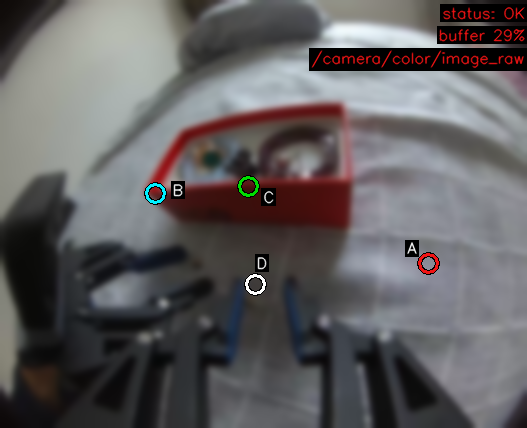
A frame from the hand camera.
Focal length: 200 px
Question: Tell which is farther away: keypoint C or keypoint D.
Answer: keypoint D

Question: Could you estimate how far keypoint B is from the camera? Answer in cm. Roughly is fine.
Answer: 16 cm

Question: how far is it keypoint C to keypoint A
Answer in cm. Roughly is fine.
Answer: 14 cm

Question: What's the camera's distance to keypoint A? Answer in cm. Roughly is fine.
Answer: 11 cm

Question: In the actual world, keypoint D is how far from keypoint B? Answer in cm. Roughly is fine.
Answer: 12 cm

